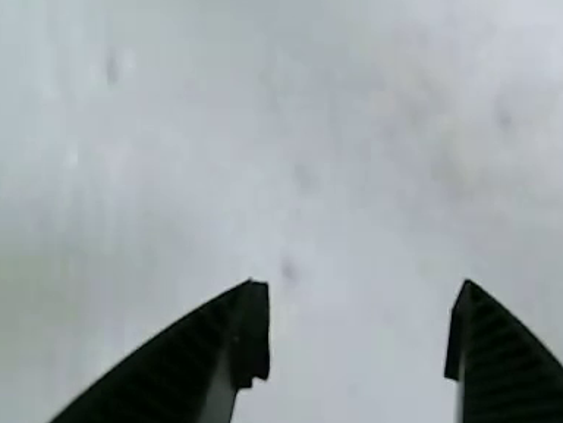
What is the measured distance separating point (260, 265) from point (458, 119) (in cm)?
8.9

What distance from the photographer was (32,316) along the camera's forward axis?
0.241 m

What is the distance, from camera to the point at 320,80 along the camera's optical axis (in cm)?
24.7

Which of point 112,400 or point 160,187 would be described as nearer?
point 112,400

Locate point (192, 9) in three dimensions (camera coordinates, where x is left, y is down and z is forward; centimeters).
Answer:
(3.4, -7.8, 25.8)

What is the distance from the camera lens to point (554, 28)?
242 millimetres

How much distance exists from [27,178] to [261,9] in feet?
0.358

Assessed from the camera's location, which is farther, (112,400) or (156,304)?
(156,304)

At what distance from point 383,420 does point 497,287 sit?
60mm

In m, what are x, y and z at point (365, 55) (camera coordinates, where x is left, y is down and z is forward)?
(-0.032, -0.059, 0.248)

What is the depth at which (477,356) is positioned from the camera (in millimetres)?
106

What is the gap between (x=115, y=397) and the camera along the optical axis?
0.099 metres

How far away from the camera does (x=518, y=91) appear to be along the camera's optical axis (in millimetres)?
239

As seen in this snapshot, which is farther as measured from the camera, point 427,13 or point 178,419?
point 427,13

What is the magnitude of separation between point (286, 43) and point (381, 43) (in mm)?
36

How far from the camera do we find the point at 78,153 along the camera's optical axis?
25.1 cm

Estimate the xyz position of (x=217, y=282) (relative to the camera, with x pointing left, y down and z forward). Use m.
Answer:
(0.023, 0.025, 0.237)

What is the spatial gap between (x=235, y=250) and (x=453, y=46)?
11.1 centimetres

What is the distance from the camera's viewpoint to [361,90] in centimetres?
24.5

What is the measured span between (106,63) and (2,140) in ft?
0.159

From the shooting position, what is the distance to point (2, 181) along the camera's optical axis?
252 mm
